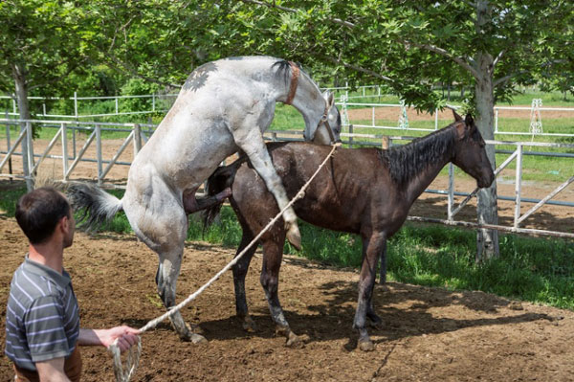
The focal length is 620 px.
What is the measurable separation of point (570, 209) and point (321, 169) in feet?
22.9

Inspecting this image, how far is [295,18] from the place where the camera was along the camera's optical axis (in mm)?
6809

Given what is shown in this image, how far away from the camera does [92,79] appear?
27484 millimetres

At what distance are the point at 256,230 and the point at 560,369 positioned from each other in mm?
2706

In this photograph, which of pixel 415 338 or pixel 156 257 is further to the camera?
pixel 156 257

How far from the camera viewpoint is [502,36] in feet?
22.6

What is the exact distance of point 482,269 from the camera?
732 centimetres

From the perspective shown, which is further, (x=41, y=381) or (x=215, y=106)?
(x=215, y=106)

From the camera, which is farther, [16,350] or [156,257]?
[156,257]

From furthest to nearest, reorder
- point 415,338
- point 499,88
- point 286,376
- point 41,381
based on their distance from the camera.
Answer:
point 499,88, point 415,338, point 286,376, point 41,381

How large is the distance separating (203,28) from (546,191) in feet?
24.5

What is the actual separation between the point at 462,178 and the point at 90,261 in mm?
8589

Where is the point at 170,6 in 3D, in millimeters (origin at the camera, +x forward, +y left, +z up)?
(8062, 1521, 2416)

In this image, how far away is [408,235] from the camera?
9.03m

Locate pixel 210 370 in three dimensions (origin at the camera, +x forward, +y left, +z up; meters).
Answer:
(4.77, 0.59, -1.39)

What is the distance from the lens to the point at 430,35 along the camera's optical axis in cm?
709

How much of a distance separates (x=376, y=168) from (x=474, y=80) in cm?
315

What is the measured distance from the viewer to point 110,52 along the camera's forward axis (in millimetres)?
9812

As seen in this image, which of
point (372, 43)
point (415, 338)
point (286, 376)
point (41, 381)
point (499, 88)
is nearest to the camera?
point (41, 381)

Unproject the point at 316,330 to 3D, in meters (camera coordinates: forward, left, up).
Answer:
(5.69, -0.27, -1.29)

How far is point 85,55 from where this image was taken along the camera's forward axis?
33.6 ft

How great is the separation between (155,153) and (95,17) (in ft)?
14.0

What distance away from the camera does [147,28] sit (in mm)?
9781
